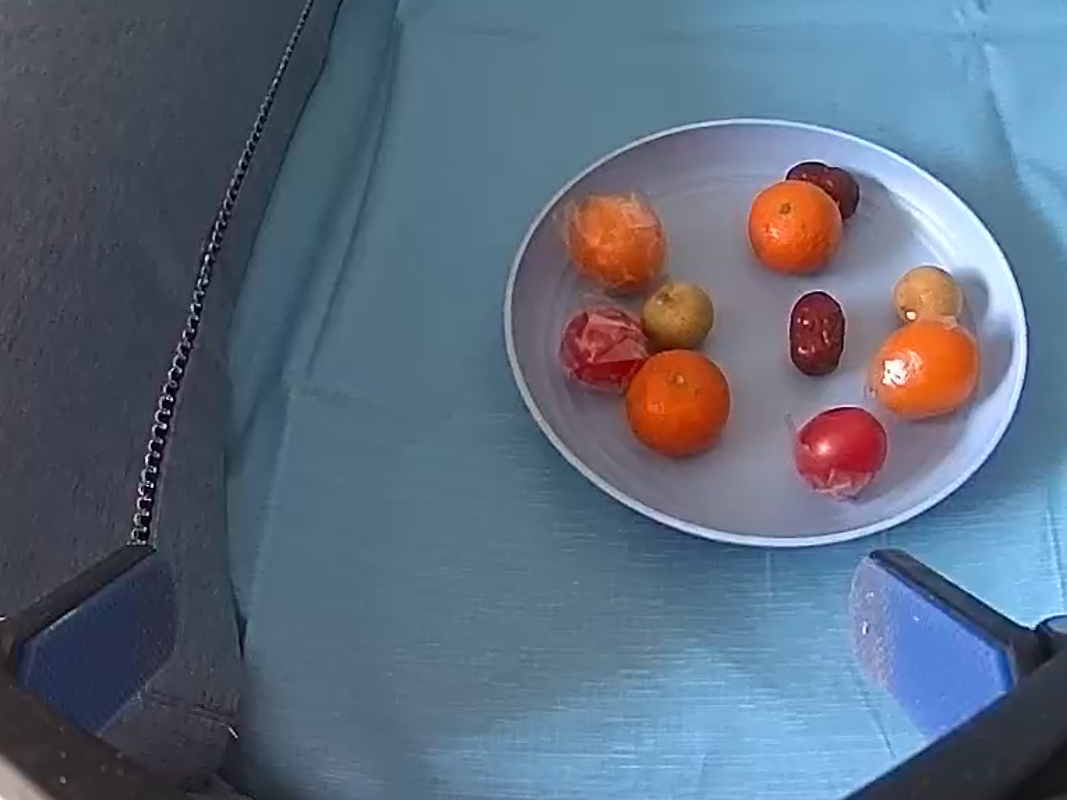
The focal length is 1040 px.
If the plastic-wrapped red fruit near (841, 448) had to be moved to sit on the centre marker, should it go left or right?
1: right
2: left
2
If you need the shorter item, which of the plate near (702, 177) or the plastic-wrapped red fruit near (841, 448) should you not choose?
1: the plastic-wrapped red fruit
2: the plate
2
